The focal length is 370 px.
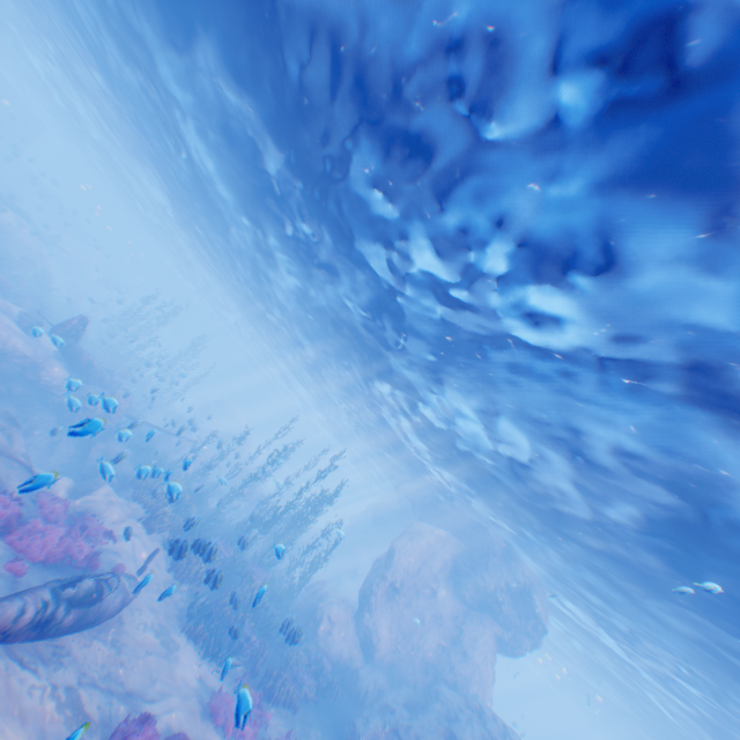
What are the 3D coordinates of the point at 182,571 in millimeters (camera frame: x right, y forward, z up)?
(-7518, 14805, -8073)

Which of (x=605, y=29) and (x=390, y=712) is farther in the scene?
(x=390, y=712)

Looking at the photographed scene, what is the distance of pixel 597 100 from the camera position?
5.27 m

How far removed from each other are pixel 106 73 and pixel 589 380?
2826 centimetres

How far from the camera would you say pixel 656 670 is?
19156 millimetres

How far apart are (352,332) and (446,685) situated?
1912 cm

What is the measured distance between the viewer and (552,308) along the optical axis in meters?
8.38

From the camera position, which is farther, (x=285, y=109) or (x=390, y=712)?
(x=390, y=712)

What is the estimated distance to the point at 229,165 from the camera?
53.9ft

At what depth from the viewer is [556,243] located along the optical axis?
23.7ft

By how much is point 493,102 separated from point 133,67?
1926cm

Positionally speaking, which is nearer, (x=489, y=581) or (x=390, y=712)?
(x=390, y=712)

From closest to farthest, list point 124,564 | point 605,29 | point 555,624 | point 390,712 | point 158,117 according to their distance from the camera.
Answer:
point 605,29, point 124,564, point 390,712, point 158,117, point 555,624

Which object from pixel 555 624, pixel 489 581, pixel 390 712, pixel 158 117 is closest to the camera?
pixel 390 712

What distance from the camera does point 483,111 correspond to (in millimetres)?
6562

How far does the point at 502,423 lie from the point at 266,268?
16.6 meters

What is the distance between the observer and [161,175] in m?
26.5

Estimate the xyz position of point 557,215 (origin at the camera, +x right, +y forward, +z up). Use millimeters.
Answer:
(3471, 6836, 2852)

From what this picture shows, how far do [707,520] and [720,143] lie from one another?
899 centimetres

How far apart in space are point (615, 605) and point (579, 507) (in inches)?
317

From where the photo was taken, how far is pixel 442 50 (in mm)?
6391

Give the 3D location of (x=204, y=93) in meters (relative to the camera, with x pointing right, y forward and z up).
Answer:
(-6.14, 13.70, 10.26)

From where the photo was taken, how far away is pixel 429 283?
36.9 ft
